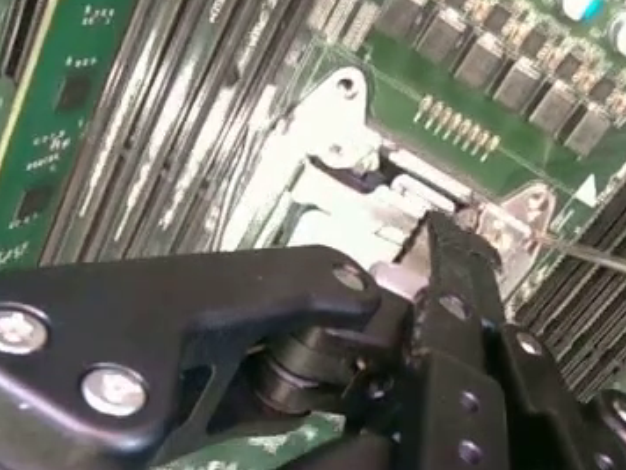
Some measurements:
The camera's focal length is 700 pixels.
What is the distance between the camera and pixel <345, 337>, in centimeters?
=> 10.6 cm.
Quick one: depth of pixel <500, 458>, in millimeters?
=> 80 mm.
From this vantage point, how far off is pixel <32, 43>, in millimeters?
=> 165 mm.
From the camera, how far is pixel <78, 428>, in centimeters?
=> 6.4 cm.
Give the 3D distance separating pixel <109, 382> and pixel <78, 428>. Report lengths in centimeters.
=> 0.7 cm.
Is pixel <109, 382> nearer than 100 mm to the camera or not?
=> Yes.
